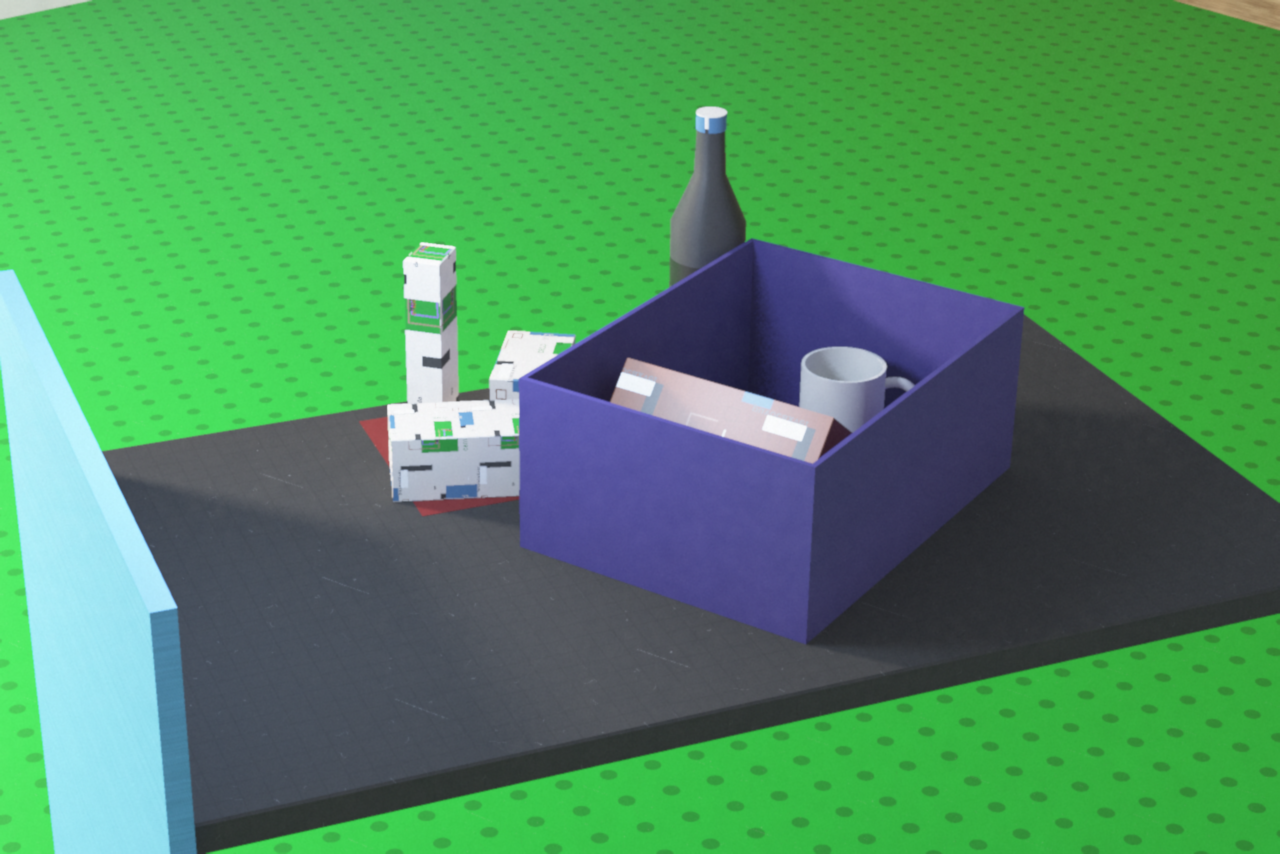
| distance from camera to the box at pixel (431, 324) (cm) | 237 |
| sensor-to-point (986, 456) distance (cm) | 236 |
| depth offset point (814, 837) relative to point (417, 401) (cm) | 57 |
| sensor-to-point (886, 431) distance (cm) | 215 |
